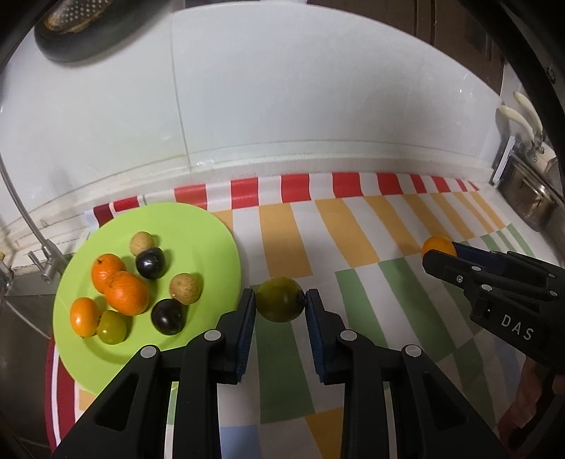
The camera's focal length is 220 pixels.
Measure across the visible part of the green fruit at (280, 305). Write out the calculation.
Actual size ≈ 2.5 cm
Endpoints: (280, 276), (280, 322)
Size in the image = 322 − 276 = 46 px
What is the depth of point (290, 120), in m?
0.236
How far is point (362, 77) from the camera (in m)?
0.202
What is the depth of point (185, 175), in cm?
24.1
